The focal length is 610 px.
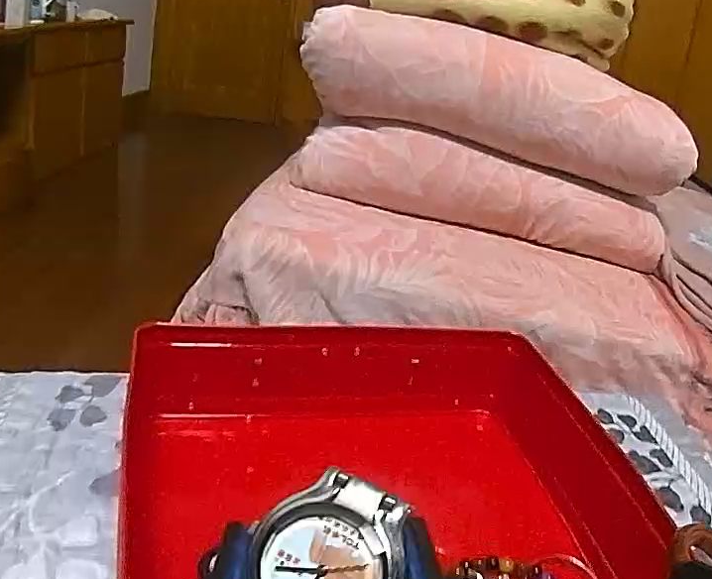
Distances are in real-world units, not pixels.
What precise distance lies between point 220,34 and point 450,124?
316.1 cm

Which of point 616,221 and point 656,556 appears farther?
point 616,221

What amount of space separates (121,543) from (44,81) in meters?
2.246

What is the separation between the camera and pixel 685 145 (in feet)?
2.882

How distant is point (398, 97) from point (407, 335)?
23.95 inches

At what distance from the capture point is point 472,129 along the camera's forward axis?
908 mm

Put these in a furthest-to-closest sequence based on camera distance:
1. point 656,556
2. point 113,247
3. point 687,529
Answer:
point 113,247 > point 656,556 > point 687,529

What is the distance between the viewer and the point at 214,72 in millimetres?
3683

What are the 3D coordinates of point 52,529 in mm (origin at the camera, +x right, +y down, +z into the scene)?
(-153, 117, 261)

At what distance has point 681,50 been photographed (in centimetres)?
291.7

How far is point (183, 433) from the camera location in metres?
0.351

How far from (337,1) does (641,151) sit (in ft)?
1.743

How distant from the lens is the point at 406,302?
0.777 m

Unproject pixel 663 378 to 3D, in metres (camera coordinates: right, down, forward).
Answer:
(0.438, 0.112, 0.780)

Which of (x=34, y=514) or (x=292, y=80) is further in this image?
(x=292, y=80)

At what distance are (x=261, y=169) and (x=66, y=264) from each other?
1318 millimetres

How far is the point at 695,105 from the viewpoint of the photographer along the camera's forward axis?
119.20 inches

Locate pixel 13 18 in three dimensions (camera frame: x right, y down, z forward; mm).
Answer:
(-1180, -1015, 1769)

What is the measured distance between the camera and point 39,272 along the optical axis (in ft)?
4.995

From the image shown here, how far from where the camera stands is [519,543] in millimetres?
315

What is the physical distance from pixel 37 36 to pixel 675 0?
3.137 m

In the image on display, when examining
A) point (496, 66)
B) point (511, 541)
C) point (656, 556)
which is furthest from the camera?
point (496, 66)

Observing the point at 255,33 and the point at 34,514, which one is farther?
the point at 255,33
